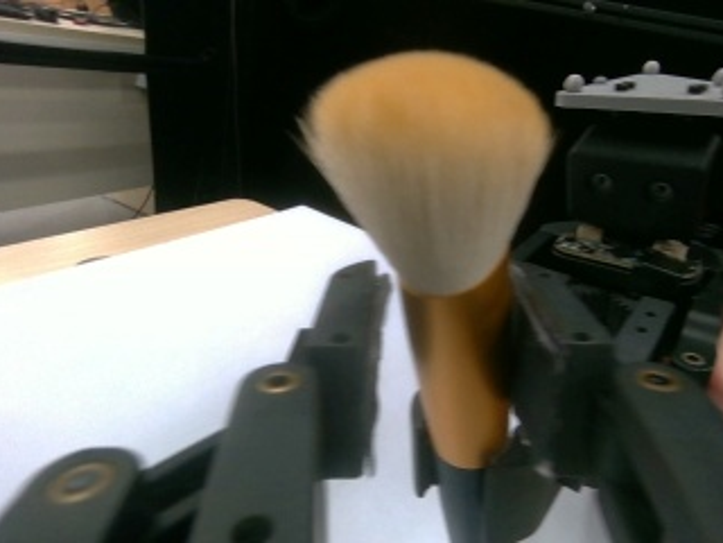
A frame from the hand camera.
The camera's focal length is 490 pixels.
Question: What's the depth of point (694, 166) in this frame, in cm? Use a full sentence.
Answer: Point (694, 166) sits 14 centimeters from the camera.

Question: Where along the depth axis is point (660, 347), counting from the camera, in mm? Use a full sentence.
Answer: Point (660, 347) sits 132 millimeters from the camera.

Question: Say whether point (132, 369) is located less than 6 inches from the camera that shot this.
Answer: nope

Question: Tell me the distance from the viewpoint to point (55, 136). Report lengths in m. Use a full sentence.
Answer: Point (55, 136) is at a depth of 1.46 meters.

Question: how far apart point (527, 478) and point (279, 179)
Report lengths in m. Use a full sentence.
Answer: In the real scene, point (527, 478) and point (279, 179) are separated by 1.50 meters, point to point.

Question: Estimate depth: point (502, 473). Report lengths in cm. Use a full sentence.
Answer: The distance between the lens and point (502, 473) is 8 centimeters.

